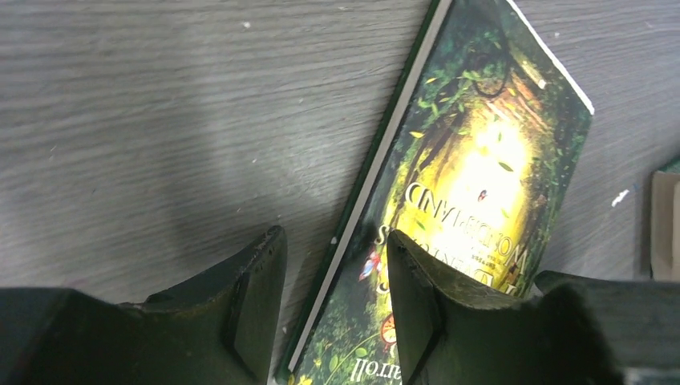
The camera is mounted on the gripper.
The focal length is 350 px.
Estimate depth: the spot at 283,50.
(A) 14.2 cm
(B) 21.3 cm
(A)
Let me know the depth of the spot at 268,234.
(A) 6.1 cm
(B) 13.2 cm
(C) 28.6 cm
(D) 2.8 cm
(B)
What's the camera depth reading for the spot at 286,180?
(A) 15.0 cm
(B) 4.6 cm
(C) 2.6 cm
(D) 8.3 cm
(A)
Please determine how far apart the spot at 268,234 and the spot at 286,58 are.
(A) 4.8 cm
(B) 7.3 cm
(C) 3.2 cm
(B)
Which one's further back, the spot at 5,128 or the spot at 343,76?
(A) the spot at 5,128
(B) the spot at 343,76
(B)
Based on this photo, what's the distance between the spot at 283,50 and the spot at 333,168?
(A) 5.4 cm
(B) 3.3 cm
(A)
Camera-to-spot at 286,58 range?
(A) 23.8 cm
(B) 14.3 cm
(B)
